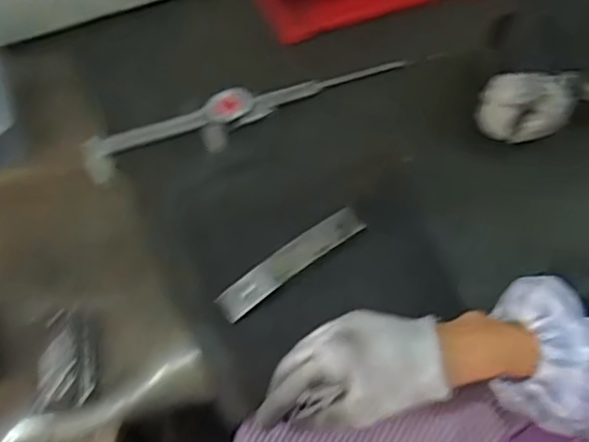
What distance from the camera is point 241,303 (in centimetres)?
48.7

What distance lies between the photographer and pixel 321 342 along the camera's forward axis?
16.01 inches

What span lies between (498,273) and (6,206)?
468 mm

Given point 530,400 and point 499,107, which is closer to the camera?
point 530,400

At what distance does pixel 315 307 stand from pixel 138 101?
10.82 inches

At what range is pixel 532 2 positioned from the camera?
2.130 feet

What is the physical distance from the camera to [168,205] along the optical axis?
540mm

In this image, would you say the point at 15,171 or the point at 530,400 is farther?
the point at 15,171

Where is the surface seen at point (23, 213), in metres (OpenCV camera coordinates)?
(-0.259, -0.007, 0.563)

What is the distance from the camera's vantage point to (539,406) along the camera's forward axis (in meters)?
0.405

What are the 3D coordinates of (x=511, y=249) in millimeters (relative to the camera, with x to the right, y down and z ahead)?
(203, 27, 555)

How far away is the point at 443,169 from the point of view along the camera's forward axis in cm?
58.4

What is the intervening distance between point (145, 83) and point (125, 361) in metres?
0.279

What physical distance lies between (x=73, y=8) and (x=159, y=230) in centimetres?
24.0

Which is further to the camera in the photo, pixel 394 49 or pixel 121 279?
pixel 394 49

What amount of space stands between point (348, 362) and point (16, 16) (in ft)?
1.476

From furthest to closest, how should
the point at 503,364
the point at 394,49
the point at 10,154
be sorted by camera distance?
the point at 394,49, the point at 10,154, the point at 503,364

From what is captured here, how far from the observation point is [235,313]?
1.596 ft

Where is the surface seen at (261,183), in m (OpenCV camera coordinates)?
(-0.031, -0.035, 0.552)

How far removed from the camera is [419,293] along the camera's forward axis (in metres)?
0.553

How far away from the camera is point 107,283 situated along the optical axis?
0.554 m

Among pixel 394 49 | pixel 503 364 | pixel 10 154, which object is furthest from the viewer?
pixel 394 49

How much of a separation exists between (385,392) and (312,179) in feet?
0.785
